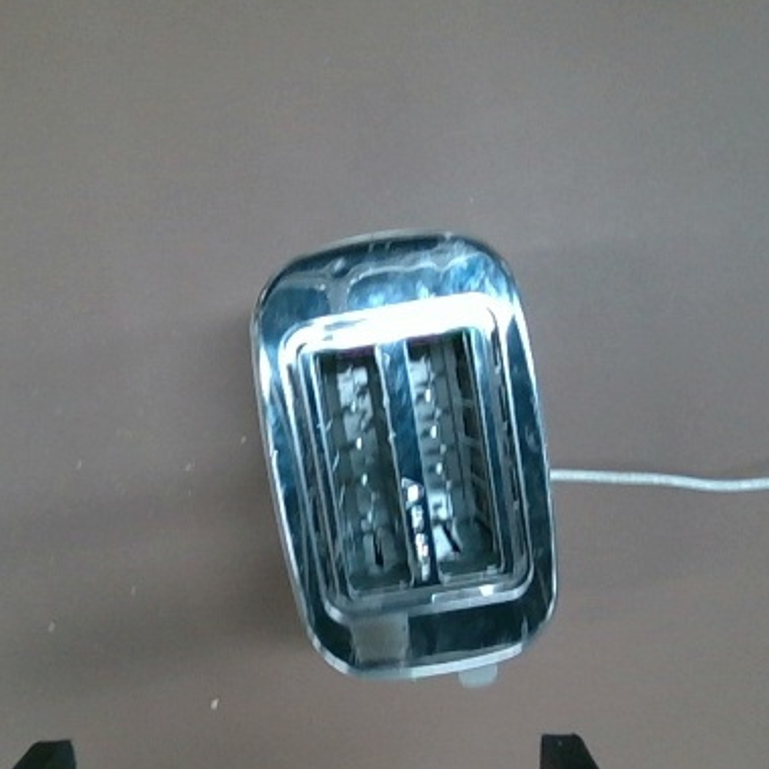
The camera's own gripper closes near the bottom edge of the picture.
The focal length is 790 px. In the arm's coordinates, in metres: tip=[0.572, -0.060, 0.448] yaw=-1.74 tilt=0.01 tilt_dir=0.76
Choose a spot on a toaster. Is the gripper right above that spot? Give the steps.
Toaster: pixel (408, 473)
Where the gripper would land: (342, 517)
Offset right in the picture ~ 0.037 m
Offset up in the picture ~ 0.025 m
Picture right, in the arm's axes = (cos(yaw), sin(yaw)) = (cos(-1.74), sin(-1.74)) = (-0.168, -0.986)
Picture up, in the arm's axes = (-sin(yaw), cos(yaw)) = (0.986, -0.168)
Move = offset right * picture right + offset up * picture up = 0.037 * (-0.168, -0.986) + 0.025 * (0.986, -0.168) = (0.018, -0.041) m
Goal = tip + move = (0.572, -0.060) + (0.018, -0.041) = (0.590, -0.101) m
Length of the move = sqrt(0.018**2 + (-0.041)**2) = 0.045 m
Lined up (within 0.02 m)? 0.045 >= 0.02, so no
